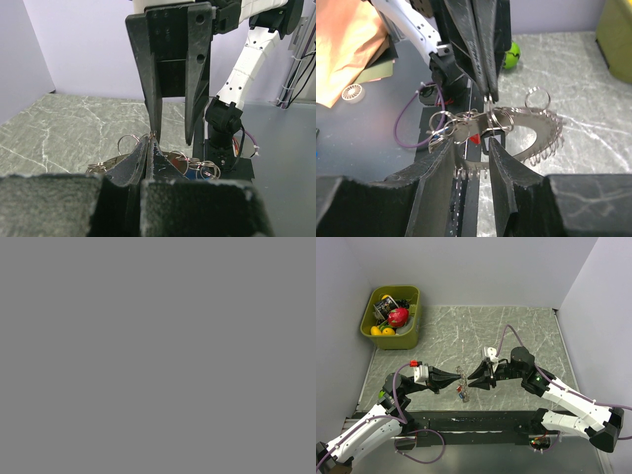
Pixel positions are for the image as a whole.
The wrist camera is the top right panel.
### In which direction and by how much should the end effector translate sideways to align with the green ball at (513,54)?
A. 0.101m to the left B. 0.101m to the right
B

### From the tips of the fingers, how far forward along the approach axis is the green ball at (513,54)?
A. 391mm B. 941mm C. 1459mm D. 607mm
A

